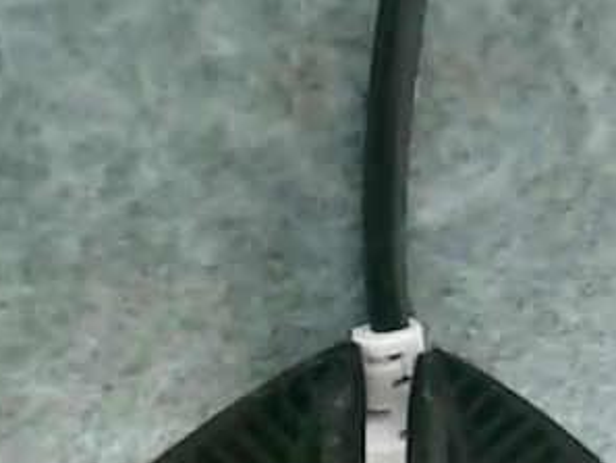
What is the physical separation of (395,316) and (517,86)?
0.112 ft

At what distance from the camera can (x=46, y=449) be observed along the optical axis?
124mm

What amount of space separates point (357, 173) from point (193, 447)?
37mm

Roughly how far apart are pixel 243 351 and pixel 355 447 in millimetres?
19

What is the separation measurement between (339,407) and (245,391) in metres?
0.018

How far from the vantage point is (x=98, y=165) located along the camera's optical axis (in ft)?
0.356

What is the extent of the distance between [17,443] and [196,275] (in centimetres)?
3.1

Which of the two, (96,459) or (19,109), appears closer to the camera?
(19,109)

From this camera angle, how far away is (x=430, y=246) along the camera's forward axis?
0.123 m

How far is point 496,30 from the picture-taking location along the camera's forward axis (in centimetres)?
11.2

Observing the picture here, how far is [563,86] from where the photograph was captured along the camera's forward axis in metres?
0.117

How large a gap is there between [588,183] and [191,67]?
0.182 ft

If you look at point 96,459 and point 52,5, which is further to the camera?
point 96,459

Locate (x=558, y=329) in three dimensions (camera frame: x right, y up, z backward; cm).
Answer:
(3.7, -1.4, -13.4)

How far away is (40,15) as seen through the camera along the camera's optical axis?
0.100m

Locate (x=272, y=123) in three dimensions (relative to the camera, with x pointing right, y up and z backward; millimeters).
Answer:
(-4, 13, -111)

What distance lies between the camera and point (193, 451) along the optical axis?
0.340ft

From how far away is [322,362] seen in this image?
0.121 metres

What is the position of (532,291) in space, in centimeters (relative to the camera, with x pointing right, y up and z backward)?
(3.2, -0.9, -13.0)

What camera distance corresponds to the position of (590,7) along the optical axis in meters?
0.113

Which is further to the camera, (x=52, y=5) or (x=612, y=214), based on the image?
(x=612, y=214)
